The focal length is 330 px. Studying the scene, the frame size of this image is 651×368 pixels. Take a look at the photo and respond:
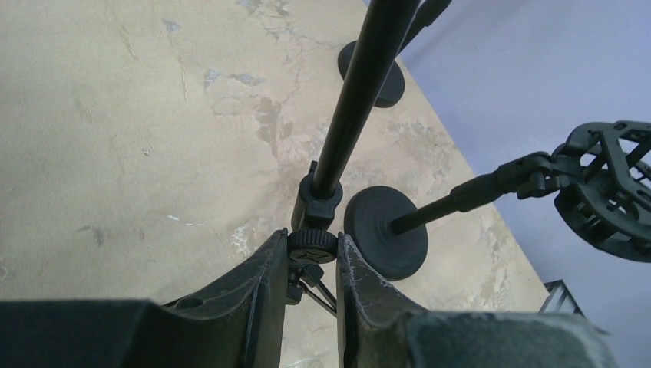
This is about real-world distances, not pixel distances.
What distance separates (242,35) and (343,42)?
157mm

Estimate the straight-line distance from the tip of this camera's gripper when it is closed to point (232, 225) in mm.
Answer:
171

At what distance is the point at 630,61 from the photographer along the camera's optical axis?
373mm

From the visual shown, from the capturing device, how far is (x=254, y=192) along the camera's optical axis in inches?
12.68

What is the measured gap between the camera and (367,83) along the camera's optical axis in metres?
0.086

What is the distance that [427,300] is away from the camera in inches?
14.79

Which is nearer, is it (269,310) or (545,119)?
(269,310)

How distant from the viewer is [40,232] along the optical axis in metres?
0.229

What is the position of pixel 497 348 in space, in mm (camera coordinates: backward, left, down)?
(-32, -16, 16)

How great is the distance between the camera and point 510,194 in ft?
1.684

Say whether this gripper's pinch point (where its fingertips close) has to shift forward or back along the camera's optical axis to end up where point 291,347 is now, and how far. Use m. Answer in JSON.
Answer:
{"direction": "forward", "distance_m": 0.135}

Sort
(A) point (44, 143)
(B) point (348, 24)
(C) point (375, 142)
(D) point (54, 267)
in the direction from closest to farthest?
1. (D) point (54, 267)
2. (A) point (44, 143)
3. (C) point (375, 142)
4. (B) point (348, 24)

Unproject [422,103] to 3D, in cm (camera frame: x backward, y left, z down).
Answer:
(-52.5, -14.7, -13.4)

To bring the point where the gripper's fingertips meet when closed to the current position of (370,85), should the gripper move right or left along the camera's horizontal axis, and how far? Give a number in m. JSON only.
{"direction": "right", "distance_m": 0.018}

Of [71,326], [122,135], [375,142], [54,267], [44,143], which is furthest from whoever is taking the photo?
[375,142]

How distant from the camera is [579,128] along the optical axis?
24.9 centimetres

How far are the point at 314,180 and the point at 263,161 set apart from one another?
8.61 inches

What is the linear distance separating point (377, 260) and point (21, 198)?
11.79 inches

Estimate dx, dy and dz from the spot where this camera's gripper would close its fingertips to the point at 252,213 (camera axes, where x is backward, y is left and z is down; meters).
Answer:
(-0.164, 0.066, 0.001)

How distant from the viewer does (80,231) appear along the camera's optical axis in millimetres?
241

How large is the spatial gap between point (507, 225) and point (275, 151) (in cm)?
40.1

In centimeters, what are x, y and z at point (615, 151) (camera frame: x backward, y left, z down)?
(-21.8, -19.0, -2.4)

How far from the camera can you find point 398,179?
428 millimetres

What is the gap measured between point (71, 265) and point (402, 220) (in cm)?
28.7

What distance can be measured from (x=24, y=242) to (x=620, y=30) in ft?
1.964

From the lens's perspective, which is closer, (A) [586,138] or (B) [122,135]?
(A) [586,138]

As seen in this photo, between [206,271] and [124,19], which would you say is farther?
[124,19]
